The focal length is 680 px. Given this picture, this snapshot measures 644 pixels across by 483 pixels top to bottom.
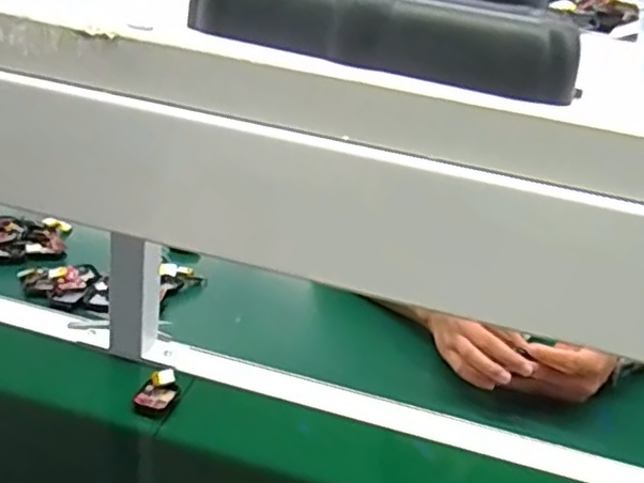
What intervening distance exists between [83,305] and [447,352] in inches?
16.52

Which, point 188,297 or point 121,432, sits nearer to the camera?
point 121,432

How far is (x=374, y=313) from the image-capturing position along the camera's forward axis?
2.873 feet

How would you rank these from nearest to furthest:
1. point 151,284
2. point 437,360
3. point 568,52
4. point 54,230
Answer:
1. point 568,52
2. point 151,284
3. point 437,360
4. point 54,230

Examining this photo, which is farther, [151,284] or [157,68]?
[151,284]

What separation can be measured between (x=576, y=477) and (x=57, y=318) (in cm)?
57.1

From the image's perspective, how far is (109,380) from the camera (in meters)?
0.74

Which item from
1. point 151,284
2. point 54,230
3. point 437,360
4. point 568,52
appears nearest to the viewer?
point 568,52

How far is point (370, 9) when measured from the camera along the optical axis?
176 millimetres

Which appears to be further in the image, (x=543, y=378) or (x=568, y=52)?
(x=543, y=378)

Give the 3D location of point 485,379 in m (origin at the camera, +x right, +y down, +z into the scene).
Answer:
(0.174, 0.147, 0.728)

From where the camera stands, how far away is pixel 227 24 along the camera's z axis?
19.1 centimetres

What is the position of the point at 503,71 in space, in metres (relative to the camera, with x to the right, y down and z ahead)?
(0.045, -0.043, 0.171)

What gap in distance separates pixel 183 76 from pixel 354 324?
0.70 metres

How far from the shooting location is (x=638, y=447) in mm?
720

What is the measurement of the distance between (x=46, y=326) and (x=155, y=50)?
2.151ft

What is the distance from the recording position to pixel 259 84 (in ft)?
0.58

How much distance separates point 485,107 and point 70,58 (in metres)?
0.11

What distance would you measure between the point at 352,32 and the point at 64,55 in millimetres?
79

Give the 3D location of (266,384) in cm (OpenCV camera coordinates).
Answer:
(-5.9, 15.2, 73.0)

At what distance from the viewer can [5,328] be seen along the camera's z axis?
0.76 meters

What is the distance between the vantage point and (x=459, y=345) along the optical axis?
73.3 centimetres

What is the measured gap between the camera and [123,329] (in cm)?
72.8
